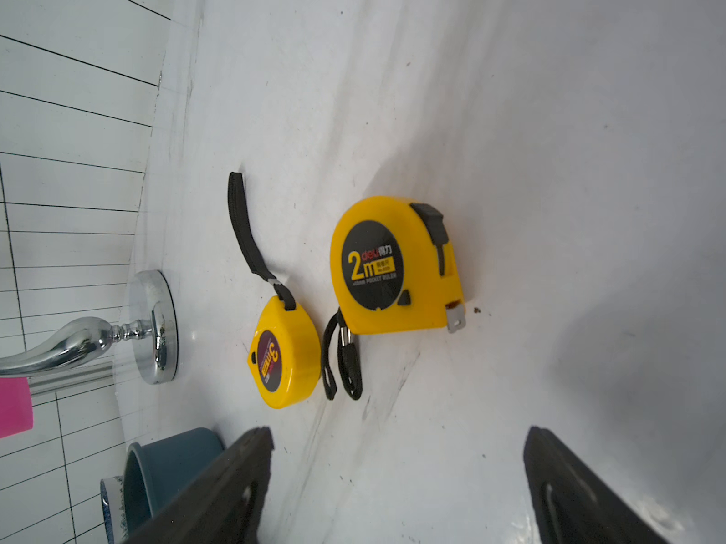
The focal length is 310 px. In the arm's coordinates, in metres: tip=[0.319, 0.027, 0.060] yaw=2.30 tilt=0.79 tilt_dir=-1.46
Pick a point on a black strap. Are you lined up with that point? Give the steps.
Black strap: at (238, 210)
Spot straight below the gripper: (470, 394)
Gap right in the image ≈ -0.197 m
Gap up in the image ≈ 0.089 m
Image right, in the arm's axes = (cos(yaw), sin(yaw)) = (cos(2.30), sin(2.30)) = (-0.666, 0.746)
Image up, in the arm's axes = (-sin(yaw), cos(yaw)) = (-0.746, -0.666)
Move = gap right × image right + gap up × image up = -0.197 × (-0.666, 0.746) + 0.089 × (-0.746, -0.666) = (0.065, -0.206) m
New position = tip + move = (0.319, 0.027) + (0.065, -0.206) = (0.384, -0.179) m
Length of the move = √(0.065² + (-0.206)²) = 0.216 m
Lined up (within 0.02 m)? 0.216 ≥ 0.02, so no
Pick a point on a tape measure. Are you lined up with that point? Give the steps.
Tape measure: at (396, 281)
Spot straight below the gripper: (470, 394)
Gap right in the image ≈ -0.019 m
Gap up in the image ≈ 0.046 m
Image right, in the arm's axes = (cos(yaw), sin(yaw)) = (cos(2.30), sin(2.30)) = (-0.666, 0.746)
Image up, in the arm's axes = (-sin(yaw), cos(yaw)) = (-0.746, -0.666)
Move = gap right × image right + gap up × image up = -0.019 × (-0.666, 0.746) + 0.046 × (-0.746, -0.666) = (-0.022, -0.045) m
New position = tip + move = (0.319, 0.027) + (-0.022, -0.045) = (0.297, -0.018) m
Length of the move = √((-0.022)² + (-0.045)²) = 0.050 m
Lined up (within 0.02 m)? 0.050 ≥ 0.02, so no
